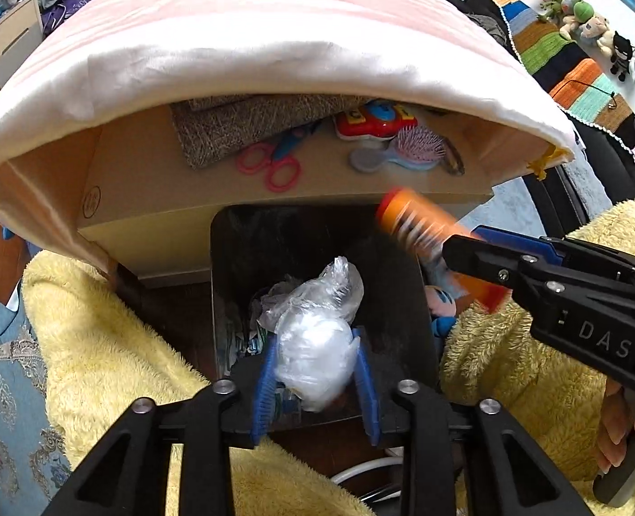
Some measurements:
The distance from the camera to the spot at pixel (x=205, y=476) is 4 centimeters.
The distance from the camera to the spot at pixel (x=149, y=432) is 5 centimeters.
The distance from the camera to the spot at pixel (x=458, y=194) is 31 centimeters.
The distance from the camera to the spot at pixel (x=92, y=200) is 21 centimeters.
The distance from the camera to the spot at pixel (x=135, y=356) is 23 centimeters.
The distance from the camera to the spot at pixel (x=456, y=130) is 35 centimeters.
